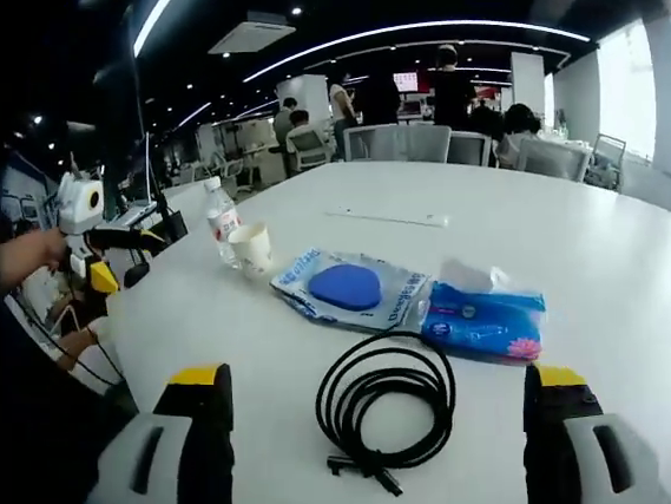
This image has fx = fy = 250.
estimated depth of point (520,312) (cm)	20.0
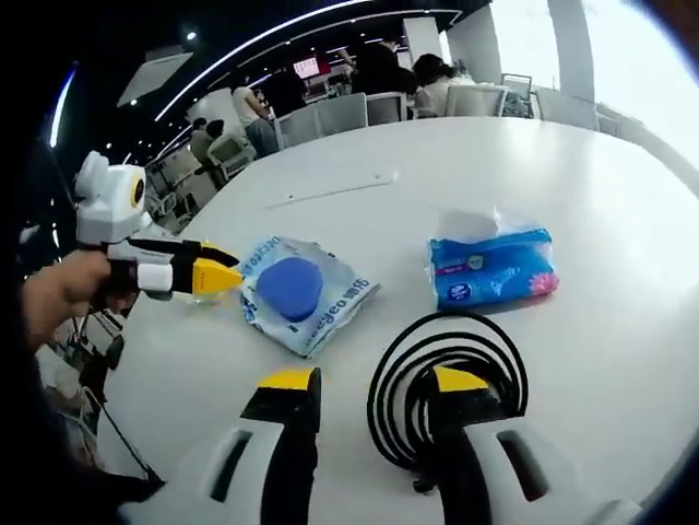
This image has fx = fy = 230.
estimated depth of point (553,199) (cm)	29.3
